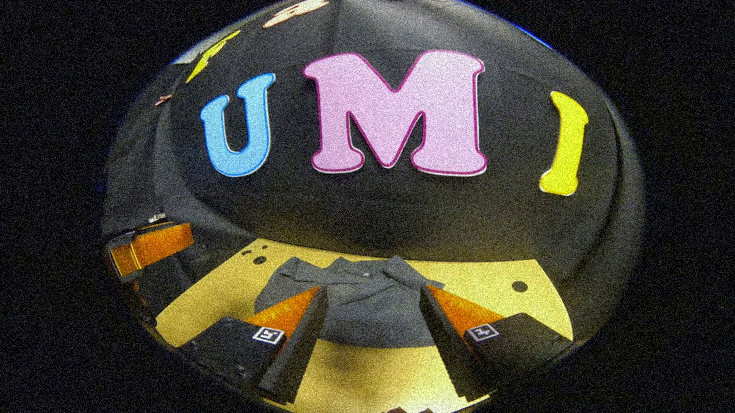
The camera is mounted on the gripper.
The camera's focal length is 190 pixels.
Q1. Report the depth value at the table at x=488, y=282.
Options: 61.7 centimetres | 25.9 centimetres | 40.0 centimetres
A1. 40.0 centimetres

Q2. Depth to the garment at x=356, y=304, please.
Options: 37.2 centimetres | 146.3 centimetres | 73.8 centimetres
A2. 37.2 centimetres

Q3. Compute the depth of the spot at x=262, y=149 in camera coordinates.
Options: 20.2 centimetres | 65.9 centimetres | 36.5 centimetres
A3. 36.5 centimetres

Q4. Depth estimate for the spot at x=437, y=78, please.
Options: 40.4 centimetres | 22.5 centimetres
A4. 22.5 centimetres

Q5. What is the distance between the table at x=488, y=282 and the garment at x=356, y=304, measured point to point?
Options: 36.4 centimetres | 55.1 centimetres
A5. 36.4 centimetres

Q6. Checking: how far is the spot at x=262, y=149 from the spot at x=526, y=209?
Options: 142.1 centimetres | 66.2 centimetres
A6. 66.2 centimetres

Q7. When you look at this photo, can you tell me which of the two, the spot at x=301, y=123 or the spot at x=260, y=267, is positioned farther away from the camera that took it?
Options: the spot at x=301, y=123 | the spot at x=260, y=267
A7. the spot at x=260, y=267

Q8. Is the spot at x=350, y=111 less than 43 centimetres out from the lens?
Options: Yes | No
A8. Yes

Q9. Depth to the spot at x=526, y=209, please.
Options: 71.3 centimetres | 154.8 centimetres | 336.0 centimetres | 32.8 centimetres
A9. 32.8 centimetres

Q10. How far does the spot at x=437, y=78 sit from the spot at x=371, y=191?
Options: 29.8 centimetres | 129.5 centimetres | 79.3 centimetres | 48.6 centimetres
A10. 29.8 centimetres

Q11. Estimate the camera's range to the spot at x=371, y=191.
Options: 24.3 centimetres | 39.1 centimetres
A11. 39.1 centimetres

